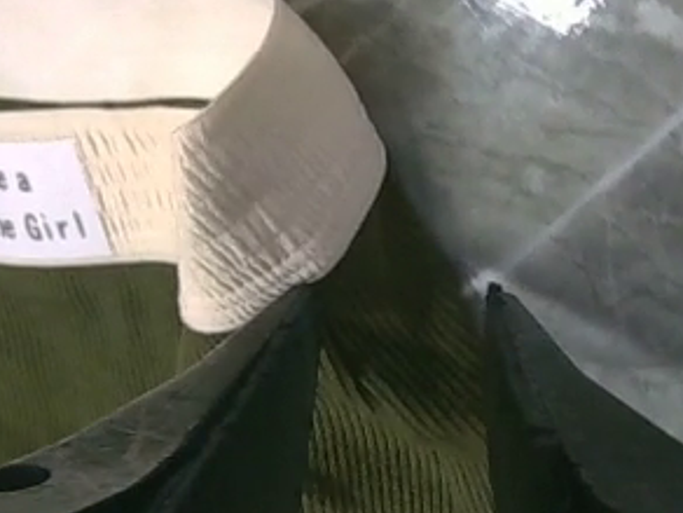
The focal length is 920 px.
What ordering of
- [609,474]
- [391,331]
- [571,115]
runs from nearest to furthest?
[609,474], [571,115], [391,331]

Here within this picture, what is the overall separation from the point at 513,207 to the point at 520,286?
0.016m

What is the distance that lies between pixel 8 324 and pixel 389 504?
108 mm

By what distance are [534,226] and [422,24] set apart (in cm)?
3.9

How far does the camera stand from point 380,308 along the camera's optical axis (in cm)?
17.3

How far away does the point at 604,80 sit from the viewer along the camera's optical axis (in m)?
0.135

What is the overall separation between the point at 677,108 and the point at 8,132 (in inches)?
5.74

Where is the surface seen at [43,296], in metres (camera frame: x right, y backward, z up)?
(-0.070, -0.227, -0.009)

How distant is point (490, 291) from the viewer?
163 mm

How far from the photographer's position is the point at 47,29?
0.192 m

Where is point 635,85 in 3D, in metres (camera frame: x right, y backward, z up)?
(0.044, -0.133, 0.026)

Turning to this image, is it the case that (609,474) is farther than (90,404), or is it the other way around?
(90,404)

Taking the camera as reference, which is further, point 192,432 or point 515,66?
point 515,66

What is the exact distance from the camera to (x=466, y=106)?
150 millimetres

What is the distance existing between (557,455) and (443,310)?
90mm

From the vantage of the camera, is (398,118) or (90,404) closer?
(398,118)

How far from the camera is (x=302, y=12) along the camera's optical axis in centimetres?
15.9

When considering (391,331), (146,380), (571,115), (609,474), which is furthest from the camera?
(146,380)

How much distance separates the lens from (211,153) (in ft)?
0.469

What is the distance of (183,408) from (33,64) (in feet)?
0.411

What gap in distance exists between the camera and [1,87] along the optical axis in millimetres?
207

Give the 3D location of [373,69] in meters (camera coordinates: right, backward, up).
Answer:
(0.006, -0.157, 0.032)

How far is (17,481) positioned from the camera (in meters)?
0.079
